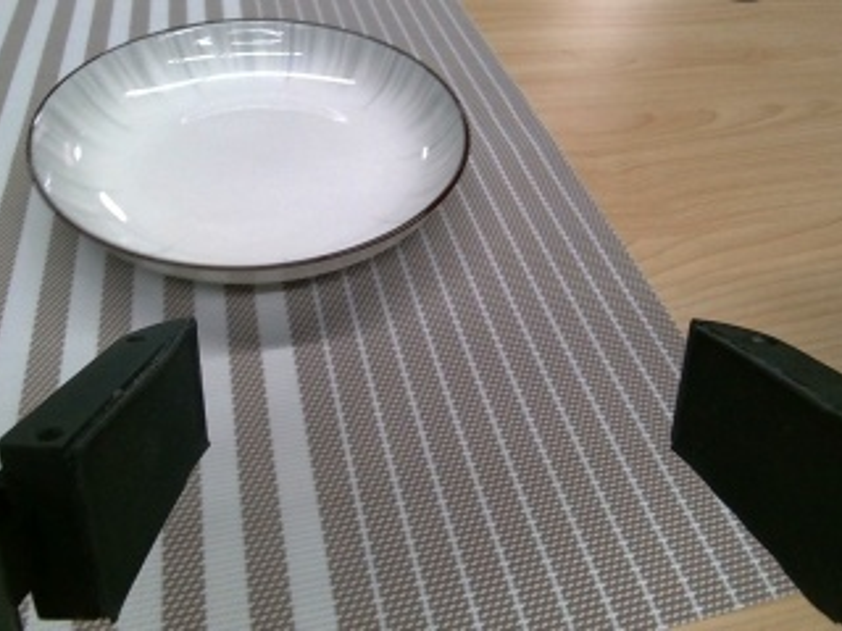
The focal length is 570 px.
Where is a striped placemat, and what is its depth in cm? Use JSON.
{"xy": [440, 485], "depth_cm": 18.0}
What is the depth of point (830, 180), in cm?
30.2
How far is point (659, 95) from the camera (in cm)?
34.2
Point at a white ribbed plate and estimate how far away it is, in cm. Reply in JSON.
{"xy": [248, 145], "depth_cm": 27.2}
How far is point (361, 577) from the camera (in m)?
0.161
